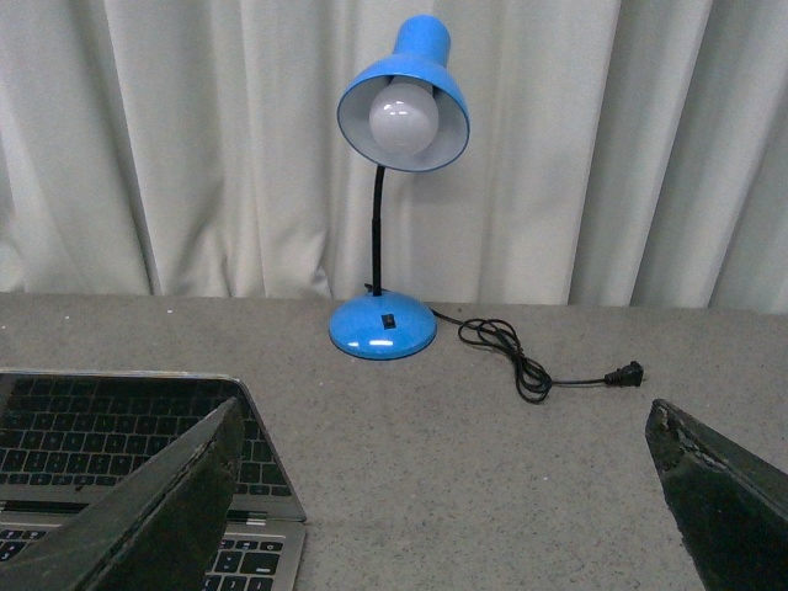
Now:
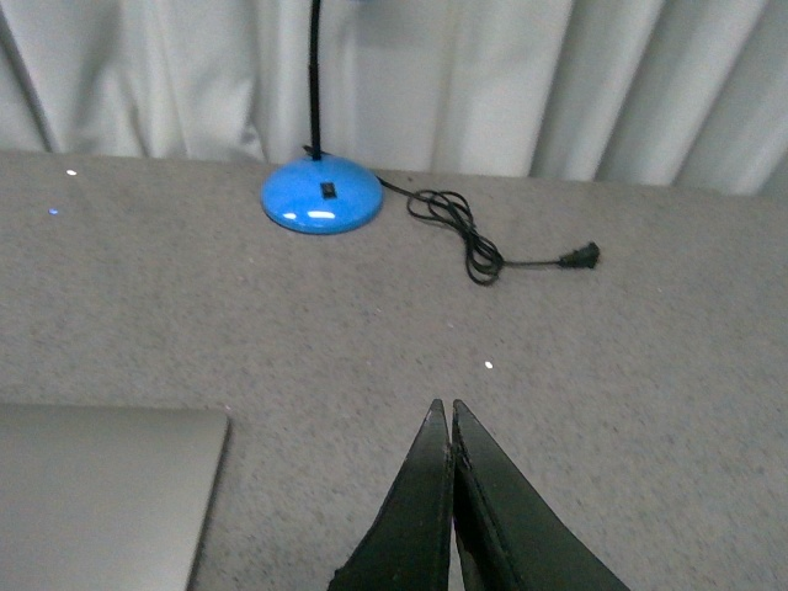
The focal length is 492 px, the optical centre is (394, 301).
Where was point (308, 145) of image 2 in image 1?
[369, 284]
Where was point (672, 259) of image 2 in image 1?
[717, 376]
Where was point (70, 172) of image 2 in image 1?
[169, 311]
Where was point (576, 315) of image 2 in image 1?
[627, 431]
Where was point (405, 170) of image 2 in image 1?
[455, 302]
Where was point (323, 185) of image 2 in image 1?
[384, 317]
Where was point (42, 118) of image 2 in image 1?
[151, 269]
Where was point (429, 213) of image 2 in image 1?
[478, 339]
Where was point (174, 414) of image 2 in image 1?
[255, 522]
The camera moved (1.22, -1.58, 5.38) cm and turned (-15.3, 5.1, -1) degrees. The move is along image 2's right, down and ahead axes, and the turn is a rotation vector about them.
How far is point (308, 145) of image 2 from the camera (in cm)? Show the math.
Match in image 1: (369, 284)
Lens distortion: small
With the camera's turn undone = (369, 284) rotated by (15.3, -5.1, 1) degrees = (324, 146)
Parallax in x = 324 - 308 = 16 px
Pixels from centre = 324 - 394 = -70 px
Depth = (focal length * move right - pixels from centre * move ahead) / parallax = (492 * 1.22 - (-70) * 5.38) / 16 = (600.24 - (-376.6)) / 16 = 976.84 / 16 = 61.1 cm
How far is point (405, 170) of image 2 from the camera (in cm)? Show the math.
Match in image 1: (455, 302)
Lens distortion: small
With the camera's turn undone = (455, 302) rotated by (15.3, -5.1, 1) degrees = (413, 169)
Parallax in x = 413 - 405 = 8 px, too small to triangulate
Estimated depth: about 62.6 cm
